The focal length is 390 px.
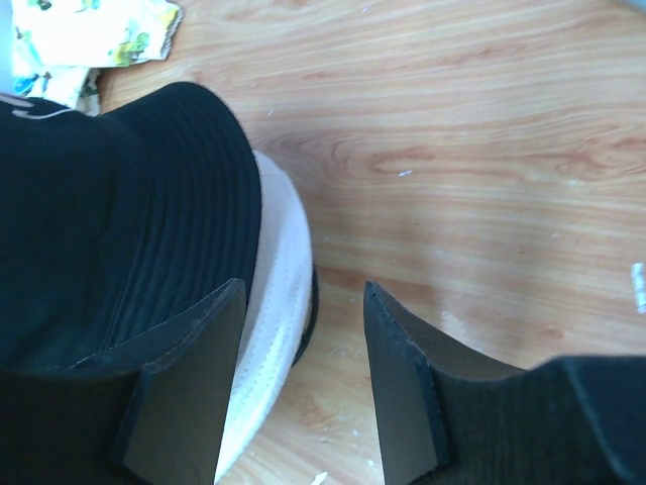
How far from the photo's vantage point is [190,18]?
1.657 ft

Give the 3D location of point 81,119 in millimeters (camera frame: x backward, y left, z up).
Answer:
(-195, 120, 60)

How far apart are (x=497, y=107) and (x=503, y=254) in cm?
10.0

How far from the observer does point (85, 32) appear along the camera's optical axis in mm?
534

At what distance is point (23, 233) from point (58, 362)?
5.5 centimetres

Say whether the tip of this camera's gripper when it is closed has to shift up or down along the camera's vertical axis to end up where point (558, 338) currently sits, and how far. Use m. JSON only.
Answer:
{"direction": "down", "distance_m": 0.036}

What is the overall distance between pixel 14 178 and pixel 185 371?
0.122 meters

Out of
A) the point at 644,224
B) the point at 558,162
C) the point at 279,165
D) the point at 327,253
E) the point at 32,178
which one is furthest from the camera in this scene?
the point at 279,165

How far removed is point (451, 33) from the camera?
0.963 feet

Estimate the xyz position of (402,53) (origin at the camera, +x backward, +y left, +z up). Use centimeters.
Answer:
(-31.5, -6.6, 15.1)

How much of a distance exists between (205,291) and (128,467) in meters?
0.117

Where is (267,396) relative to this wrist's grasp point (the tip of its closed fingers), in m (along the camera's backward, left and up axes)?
(-0.024, 0.017, -0.050)

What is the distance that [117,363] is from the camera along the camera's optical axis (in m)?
0.073

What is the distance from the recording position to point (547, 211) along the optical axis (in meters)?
0.235

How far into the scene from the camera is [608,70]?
0.759 ft

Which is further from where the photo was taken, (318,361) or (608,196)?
(318,361)

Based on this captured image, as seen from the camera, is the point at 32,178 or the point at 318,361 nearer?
the point at 32,178

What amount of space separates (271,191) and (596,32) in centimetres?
22.1

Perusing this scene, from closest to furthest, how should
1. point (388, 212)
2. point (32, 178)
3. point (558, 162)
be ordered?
1. point (32, 178)
2. point (558, 162)
3. point (388, 212)

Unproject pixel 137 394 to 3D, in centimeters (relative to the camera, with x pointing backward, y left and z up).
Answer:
(-6.4, 3.0, -2.5)

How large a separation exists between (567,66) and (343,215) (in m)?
0.179

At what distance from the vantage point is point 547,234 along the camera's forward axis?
0.765 ft

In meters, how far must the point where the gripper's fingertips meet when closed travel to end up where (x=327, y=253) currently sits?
0.171

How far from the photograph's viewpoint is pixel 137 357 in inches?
3.04

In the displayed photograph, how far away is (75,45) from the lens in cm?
54.3

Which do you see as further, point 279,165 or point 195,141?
point 279,165

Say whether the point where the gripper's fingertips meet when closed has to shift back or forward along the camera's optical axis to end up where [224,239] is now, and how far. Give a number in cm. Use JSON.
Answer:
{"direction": "forward", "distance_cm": 4.1}
